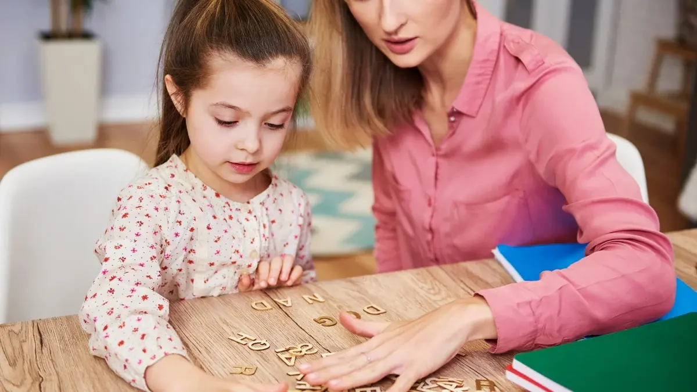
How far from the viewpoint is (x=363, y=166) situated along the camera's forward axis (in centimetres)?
457

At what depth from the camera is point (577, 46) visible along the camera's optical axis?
424 cm

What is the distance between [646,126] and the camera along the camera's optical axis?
3.92 m

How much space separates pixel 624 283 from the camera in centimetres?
116

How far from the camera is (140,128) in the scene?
16.4 feet

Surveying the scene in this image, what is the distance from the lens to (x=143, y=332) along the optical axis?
103 centimetres

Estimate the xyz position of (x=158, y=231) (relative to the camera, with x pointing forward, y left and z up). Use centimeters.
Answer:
(128, 31, -6)

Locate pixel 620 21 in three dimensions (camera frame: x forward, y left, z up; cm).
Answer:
(398, -137, 88)

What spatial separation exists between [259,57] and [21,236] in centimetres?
56

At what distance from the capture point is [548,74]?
58.5 inches

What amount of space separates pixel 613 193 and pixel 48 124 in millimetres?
4154

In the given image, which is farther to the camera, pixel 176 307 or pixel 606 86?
pixel 606 86

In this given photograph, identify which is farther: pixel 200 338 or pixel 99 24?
pixel 99 24

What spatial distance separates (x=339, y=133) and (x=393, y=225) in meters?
0.29

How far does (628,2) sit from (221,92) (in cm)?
323

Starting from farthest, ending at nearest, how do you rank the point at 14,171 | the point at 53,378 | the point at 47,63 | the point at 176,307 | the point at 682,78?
the point at 47,63 > the point at 682,78 > the point at 14,171 > the point at 176,307 > the point at 53,378

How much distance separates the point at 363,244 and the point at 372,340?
2468 mm

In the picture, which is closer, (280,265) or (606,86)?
(280,265)

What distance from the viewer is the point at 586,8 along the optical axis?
13.7 ft

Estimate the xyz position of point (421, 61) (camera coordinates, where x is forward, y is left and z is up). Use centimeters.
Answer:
(153, -14, 26)

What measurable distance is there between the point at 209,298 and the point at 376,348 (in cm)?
33

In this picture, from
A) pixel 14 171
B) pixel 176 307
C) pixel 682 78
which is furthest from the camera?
pixel 682 78

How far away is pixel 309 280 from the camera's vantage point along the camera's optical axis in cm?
153
